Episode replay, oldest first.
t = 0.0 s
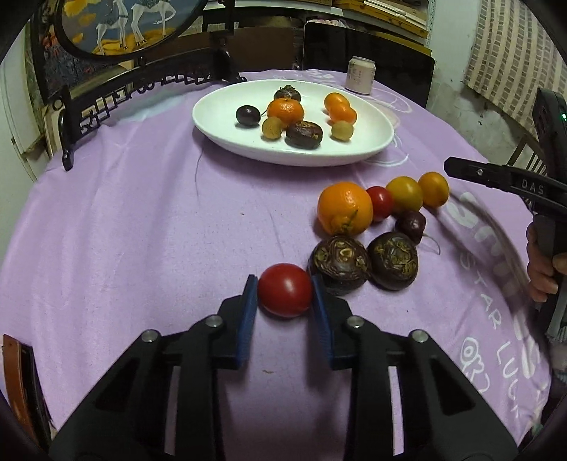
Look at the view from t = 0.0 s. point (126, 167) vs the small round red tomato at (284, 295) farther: Point (126, 167).
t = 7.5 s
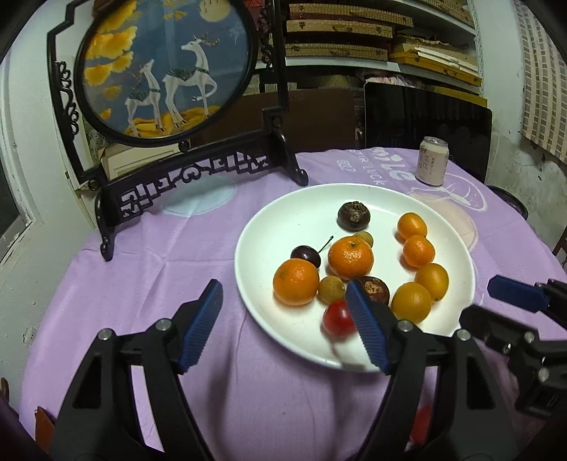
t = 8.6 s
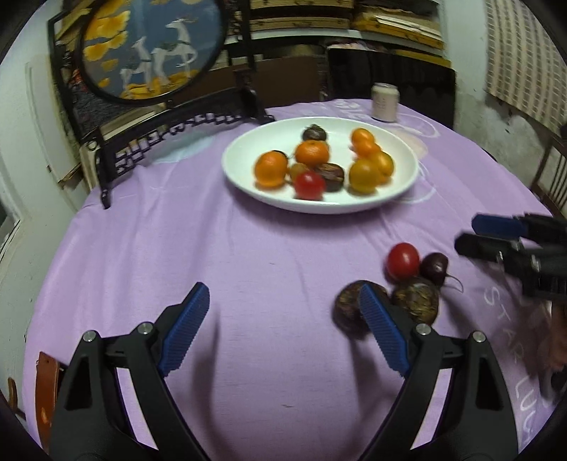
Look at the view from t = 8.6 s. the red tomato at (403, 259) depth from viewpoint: 14.5cm.
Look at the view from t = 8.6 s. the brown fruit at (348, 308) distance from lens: 12.7cm.
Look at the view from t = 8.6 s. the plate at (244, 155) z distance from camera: 29.6cm.
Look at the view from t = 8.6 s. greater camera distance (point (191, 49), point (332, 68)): Point (332, 68).
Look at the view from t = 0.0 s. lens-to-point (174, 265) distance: 13.5cm.
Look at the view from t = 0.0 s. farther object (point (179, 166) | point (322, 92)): Point (322, 92).
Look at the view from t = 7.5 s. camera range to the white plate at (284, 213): 28.1cm.
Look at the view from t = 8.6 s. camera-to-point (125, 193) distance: 31.4cm.
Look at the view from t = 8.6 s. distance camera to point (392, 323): 7.5cm.
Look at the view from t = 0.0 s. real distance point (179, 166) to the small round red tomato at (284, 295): 17.3cm.
